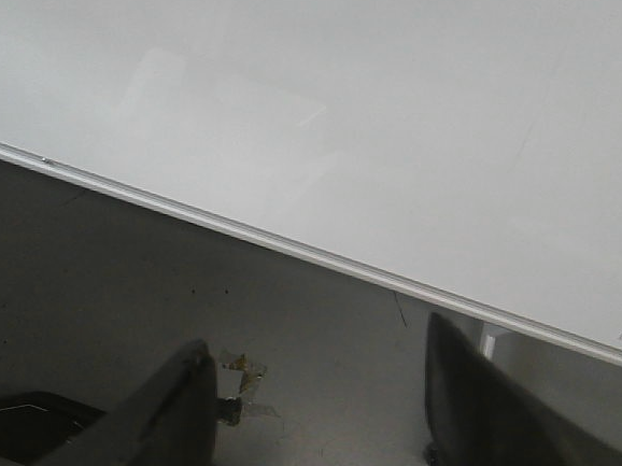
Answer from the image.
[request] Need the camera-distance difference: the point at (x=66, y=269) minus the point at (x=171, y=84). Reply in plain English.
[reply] It's 28.5 inches deeper.
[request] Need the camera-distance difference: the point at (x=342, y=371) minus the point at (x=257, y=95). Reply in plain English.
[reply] It's 28.9 inches deeper.
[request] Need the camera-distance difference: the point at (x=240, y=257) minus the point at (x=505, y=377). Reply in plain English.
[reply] It's 41.3 inches deeper.
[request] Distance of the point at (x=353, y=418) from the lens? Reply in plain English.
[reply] Around 42.4 inches.
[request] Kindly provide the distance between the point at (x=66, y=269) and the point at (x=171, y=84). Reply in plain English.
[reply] It comes to 33.5 inches.
